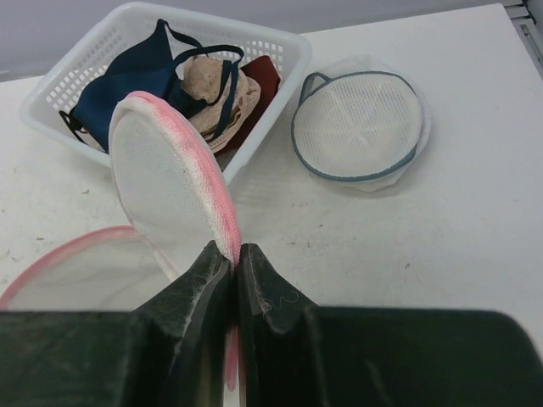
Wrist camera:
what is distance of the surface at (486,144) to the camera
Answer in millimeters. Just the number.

487

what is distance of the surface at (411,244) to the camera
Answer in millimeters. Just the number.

437

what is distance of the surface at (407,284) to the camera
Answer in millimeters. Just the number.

415

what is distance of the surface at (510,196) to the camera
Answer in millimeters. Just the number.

451

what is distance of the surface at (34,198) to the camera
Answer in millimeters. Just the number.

535

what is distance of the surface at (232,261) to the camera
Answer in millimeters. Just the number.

119

